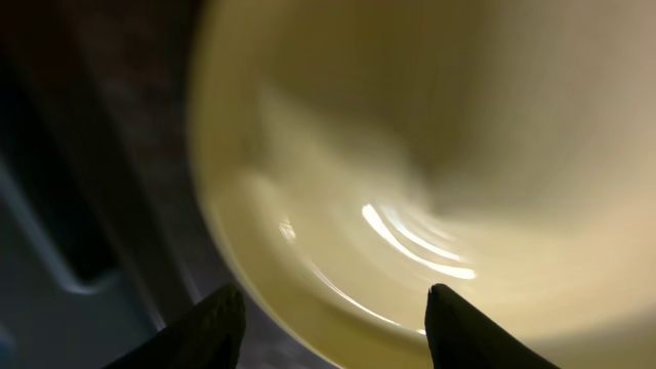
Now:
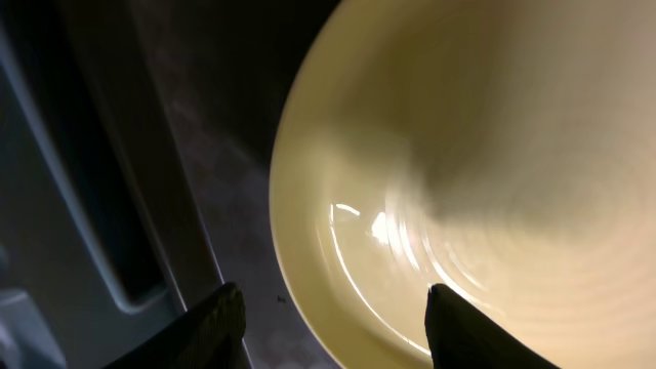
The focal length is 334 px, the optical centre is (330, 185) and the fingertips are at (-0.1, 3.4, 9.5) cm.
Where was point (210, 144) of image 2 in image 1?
[151, 123]
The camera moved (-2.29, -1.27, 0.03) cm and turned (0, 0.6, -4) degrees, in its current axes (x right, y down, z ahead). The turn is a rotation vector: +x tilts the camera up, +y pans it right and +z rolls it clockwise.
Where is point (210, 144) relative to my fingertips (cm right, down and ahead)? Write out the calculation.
Same point in image 1: (151, 123)
Lens distortion: small
With the camera's turn undone = (151, 123) rotated by (0, -0.6, 4) degrees = (151, 110)
Shift in x = 151 - 210 = -59 px
Pixels from centre = 151 - 330 = -179 px
Depth = (focal length * move right - pixels from centre * move ahead) / shift = (334 * (-2.29) - (-179) * 0.03) / (-59) = (-764.86 - (-5.37)) / (-59) = -759.49 / (-59) = 12.9 cm
Right of the camera = (x - centre x) * depth / focal length = (210 - 330) * 12.9 / 334 = -4.6 cm
Down from the camera = (y - centre y) * depth / focal length = (144 - 185) * 12.9 / 334 = -1.6 cm
Offset = (right, down, depth) - fingertips = (-4.6, -1.6, 12.9) - (-0.1, 3.4, 9.5) = (-4.5, -5.0, 3.4) cm
Between the fingers? no
